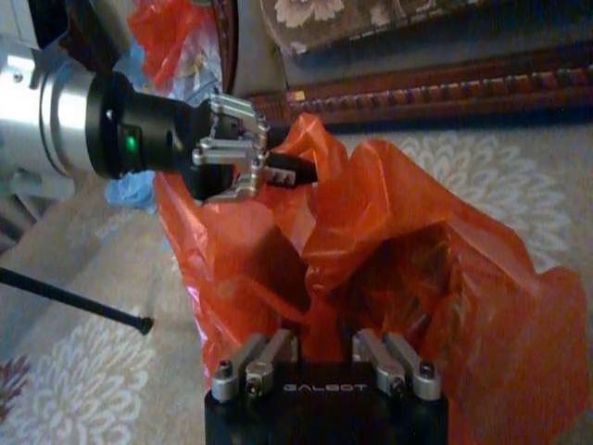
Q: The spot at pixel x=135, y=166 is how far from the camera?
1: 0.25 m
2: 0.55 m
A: 1
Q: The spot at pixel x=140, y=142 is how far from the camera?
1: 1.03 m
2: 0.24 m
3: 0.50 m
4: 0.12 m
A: 2
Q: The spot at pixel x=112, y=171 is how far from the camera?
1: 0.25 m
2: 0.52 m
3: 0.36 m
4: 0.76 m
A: 1
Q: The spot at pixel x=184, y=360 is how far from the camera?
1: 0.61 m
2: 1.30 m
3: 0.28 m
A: 1
